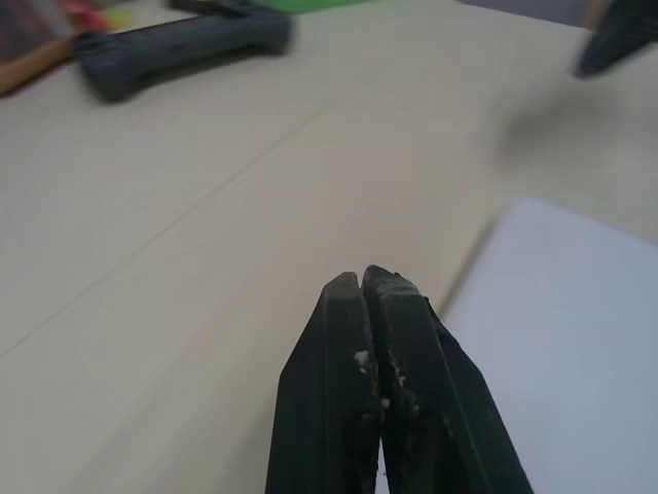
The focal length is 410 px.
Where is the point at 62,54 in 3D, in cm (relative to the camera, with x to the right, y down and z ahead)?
(-25.4, -18.7, 38.4)

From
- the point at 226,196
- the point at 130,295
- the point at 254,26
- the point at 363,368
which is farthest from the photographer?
the point at 254,26

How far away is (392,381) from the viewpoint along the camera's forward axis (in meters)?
0.062

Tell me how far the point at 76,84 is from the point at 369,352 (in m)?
0.406

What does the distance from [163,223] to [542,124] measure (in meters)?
0.300

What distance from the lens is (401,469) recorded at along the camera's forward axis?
0.061 meters

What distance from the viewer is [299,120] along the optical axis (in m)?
0.324

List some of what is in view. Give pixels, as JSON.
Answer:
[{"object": "case", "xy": [576, 340]}]

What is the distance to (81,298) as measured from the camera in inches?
8.07

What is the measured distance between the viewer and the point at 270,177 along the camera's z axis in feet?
0.900

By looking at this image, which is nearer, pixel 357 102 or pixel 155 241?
pixel 155 241

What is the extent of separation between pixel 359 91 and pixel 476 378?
338 millimetres

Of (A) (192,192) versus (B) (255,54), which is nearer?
(A) (192,192)

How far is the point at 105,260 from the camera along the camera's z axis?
0.222 metres

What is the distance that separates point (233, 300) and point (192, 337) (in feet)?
0.089

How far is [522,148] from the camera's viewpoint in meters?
0.305

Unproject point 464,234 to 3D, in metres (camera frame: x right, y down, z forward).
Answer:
(0.079, -0.009, 0.237)

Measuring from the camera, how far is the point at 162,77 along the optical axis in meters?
0.370
